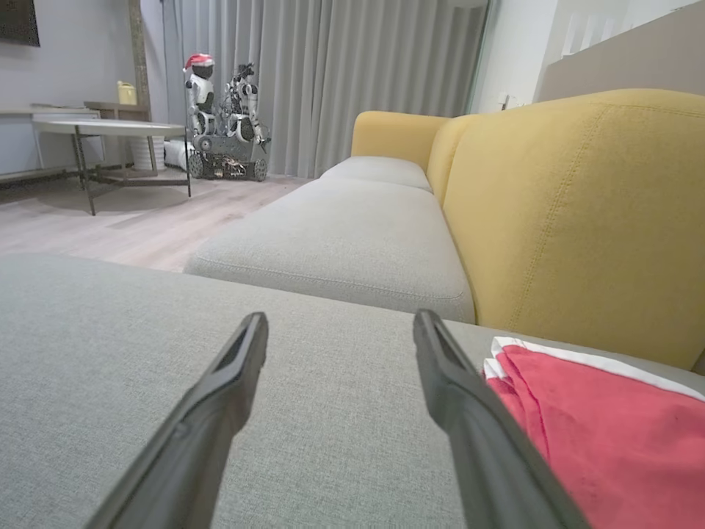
[request] How far back from the lens is the garment located at (628, 441)? A rough figure will do.
[reply] about 7 inches
[request] what depth is the spot at (652, 281) at
A rough figure will do.
[reply] about 20 inches
[request] What is the distance between the camera and the table located at (108, 128)? A rough figure will do.
[reply] about 73 inches
[request] Who's farther from the camera here, the spot at (635, 306) or the spot at (361, 473)?
[reply] the spot at (635, 306)
[request] Tell me the distance between the camera and the spot at (648, 281). A rough figure will do.
[reply] about 20 inches
[request] Let me know the depth of the spot at (321, 486). A rough figure will do.
[reply] about 8 inches
[request] Depth reading at the spot at (42, 109)? A rough figure will do.
[reply] about 84 inches
[request] Kindly provide the distance between the table located at (108, 128) and the garment located at (628, 441). A rough figure will do.
[reply] about 92 inches
